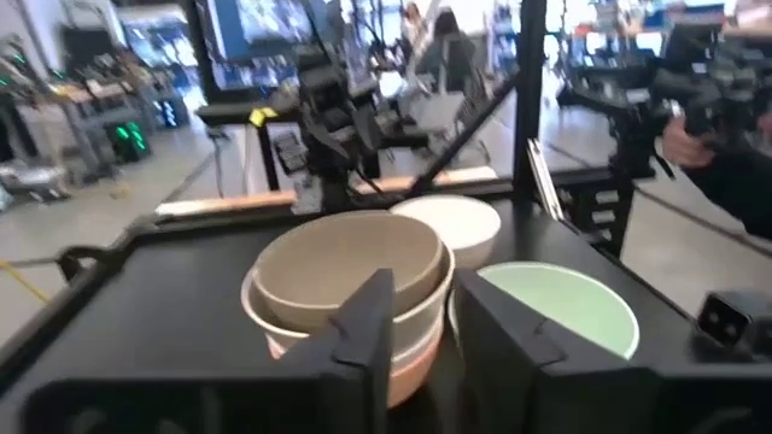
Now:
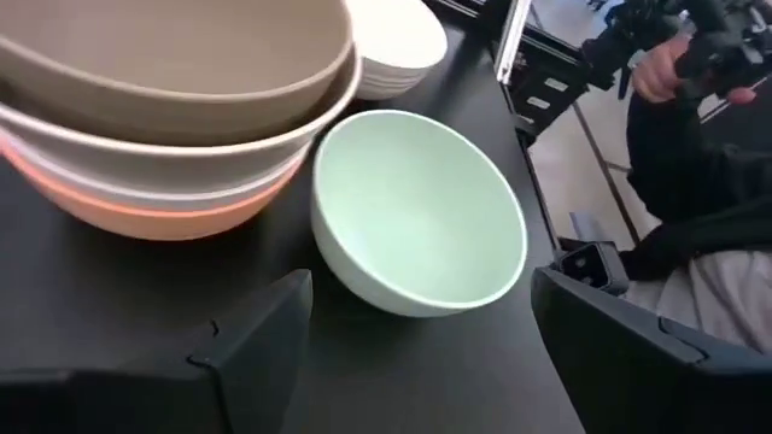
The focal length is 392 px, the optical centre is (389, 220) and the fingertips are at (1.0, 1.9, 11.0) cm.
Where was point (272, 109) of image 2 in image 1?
[409, 294]
